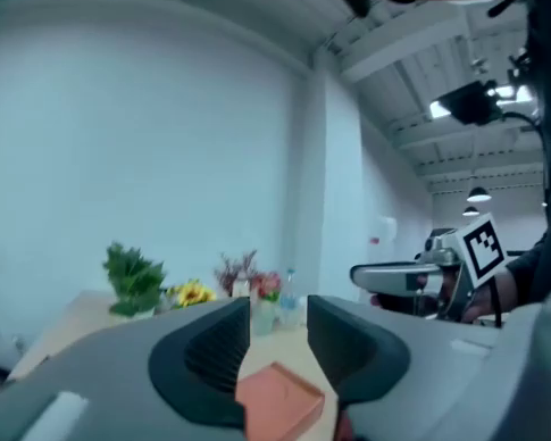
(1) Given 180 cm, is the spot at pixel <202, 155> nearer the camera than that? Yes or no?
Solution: Yes
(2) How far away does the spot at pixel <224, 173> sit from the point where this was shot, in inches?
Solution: Maybe 38.9 in.
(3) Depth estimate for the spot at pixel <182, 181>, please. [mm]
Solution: The depth is 861 mm.
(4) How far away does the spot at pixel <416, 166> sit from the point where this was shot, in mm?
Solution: The spot at pixel <416, 166> sits about 3121 mm away.
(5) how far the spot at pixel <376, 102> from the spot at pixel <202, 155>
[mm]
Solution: They're about 2339 mm apart.
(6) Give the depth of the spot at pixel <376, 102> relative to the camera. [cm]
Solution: It's roughly 183.0 cm from the lens.
